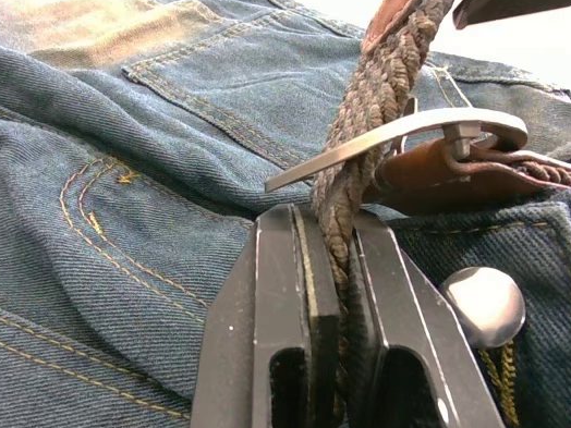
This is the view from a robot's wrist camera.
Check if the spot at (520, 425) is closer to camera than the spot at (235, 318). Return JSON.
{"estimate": false}
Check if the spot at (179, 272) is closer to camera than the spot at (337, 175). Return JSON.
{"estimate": false}
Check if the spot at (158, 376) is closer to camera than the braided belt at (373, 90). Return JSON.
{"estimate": false}
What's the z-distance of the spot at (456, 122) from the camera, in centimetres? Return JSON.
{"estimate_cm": 7.6}
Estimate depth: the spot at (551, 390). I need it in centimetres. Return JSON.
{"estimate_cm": 7.6}
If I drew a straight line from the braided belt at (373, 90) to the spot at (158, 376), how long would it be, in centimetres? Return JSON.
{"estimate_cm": 8.8}
